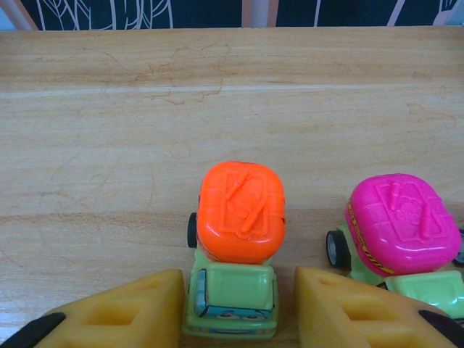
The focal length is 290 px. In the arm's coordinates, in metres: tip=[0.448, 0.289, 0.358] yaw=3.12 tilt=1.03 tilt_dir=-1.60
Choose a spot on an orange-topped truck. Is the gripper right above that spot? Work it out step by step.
Orange-topped truck: at (240, 217)
Spot straight below the gripper: (238, 282)
Error right in the picture ≈ 0.001 m
Error up in the picture ≈ 0.012 m
Picture right, in the arm's axes = (cos(yaw), sin(yaw)) = (cos(3.12), sin(3.12)) = (-1.000, 0.022)
Picture up, in the arm's axes = (-sin(yaw), cos(yaw)) = (-0.022, -1.000)
Move = error right × picture right + error up × picture up = 0.001 × (-1.000, 0.022) + 0.012 × (-0.022, -1.000) = (-0.001, -0.012) m
Target = tip + move = (0.448, 0.289) + (-0.001, -0.012) = (0.447, 0.277) m
Distance to move = √((-0.001)² + (-0.012)²) = 0.012 m
Lined up (within 0.02 m)? 0.012 < 0.02, so yes
